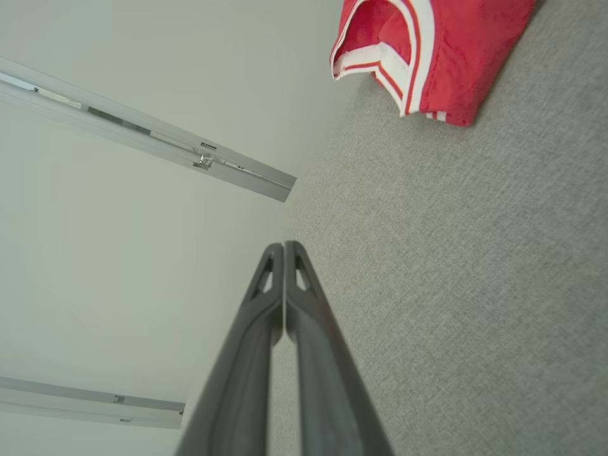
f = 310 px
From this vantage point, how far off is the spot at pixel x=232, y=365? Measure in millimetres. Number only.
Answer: 61
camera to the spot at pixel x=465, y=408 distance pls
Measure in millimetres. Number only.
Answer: 154
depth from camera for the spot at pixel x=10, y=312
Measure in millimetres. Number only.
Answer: 808
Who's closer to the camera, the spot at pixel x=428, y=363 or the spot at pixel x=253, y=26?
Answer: spot at pixel x=428, y=363
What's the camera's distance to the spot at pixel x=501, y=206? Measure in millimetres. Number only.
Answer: 168
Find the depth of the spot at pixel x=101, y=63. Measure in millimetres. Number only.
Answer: 567
